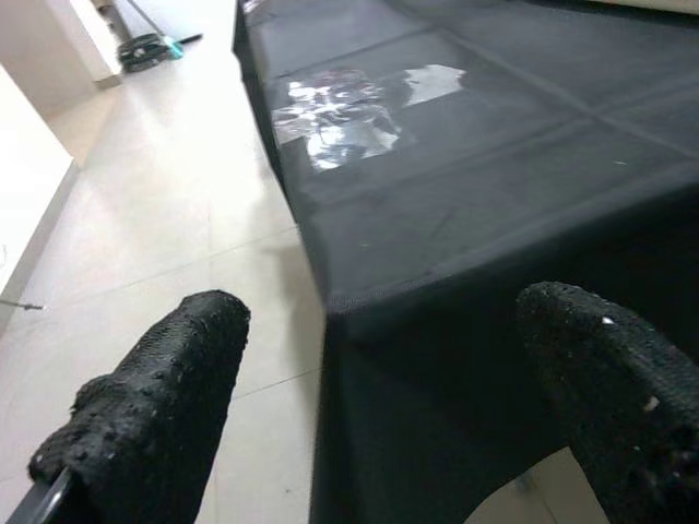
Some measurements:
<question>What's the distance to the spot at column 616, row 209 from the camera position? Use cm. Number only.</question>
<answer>17.3</answer>
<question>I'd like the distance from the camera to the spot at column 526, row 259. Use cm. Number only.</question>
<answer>16.7</answer>
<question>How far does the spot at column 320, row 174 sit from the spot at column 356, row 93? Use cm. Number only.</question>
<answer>10.2</answer>
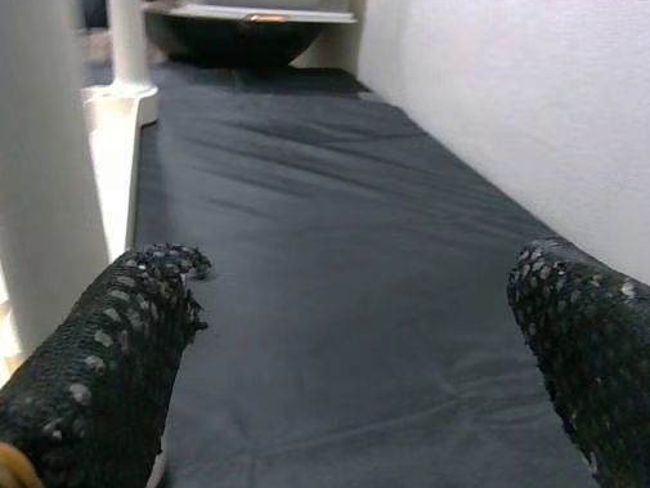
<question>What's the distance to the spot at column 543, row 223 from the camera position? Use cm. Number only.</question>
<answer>50.6</answer>
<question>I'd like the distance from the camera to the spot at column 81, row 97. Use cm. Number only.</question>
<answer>16.7</answer>
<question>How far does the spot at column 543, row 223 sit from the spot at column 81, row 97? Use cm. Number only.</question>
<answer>44.5</answer>
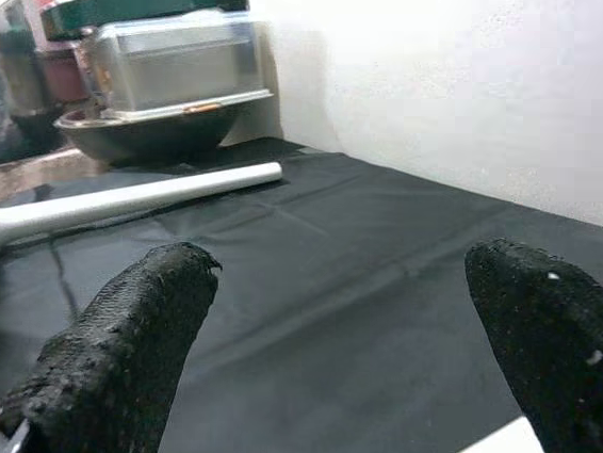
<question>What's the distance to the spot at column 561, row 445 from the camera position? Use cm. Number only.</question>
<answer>7.2</answer>
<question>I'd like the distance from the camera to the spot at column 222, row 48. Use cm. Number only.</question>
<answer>82.8</answer>
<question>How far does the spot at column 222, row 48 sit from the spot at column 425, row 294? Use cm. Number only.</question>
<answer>65.6</answer>
